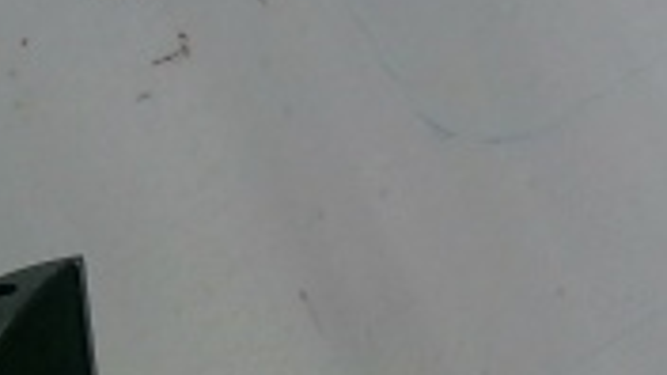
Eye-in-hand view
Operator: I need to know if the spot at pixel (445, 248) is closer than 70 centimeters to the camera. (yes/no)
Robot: yes
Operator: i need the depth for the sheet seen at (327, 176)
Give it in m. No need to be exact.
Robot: 0.28 meters, roughly.
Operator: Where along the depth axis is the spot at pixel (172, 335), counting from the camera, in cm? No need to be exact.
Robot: Somewhere near 26 centimeters.
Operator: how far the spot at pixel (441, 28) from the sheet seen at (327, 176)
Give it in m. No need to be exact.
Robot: The distance is about 0.06 meters.
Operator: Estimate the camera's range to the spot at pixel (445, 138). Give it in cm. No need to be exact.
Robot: It's about 28 centimeters away.
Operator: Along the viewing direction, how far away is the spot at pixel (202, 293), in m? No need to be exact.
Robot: Estimated at 0.27 meters.
